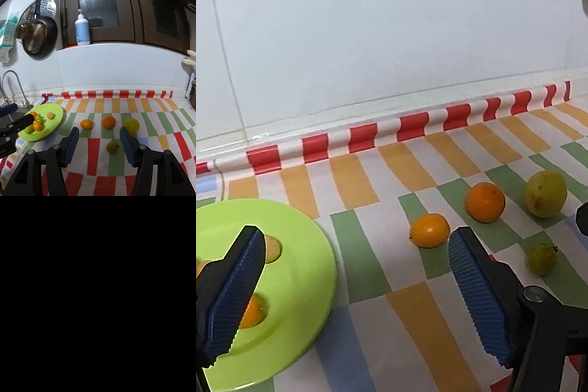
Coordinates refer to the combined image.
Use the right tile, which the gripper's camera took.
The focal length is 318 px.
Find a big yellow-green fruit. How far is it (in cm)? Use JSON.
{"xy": [546, 193], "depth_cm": 27.4}
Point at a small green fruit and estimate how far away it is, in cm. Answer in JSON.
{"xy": [541, 258], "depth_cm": 23.2}
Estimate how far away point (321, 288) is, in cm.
24.0
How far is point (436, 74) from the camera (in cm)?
44.8
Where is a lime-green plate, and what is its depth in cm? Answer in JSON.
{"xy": [304, 263], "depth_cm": 27.1}
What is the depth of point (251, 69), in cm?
37.0
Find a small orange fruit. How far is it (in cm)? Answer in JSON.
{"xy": [429, 231], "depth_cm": 27.8}
